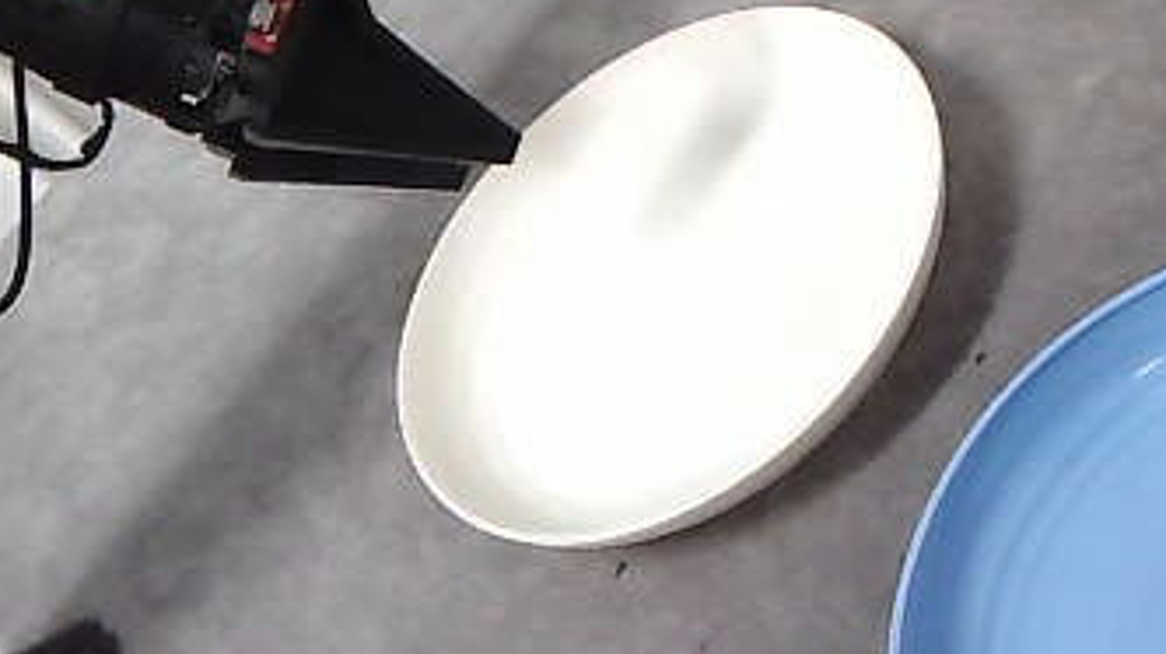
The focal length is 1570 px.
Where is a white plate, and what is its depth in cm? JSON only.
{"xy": [660, 302], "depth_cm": 51.5}
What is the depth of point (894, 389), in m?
0.445
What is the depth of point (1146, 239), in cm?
42.7
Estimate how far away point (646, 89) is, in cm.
56.1
